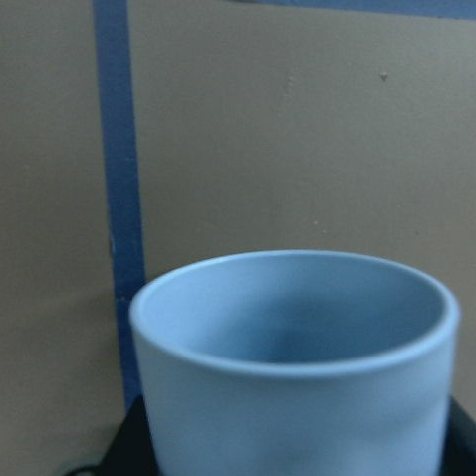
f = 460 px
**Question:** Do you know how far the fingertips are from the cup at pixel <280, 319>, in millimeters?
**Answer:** about 33 mm

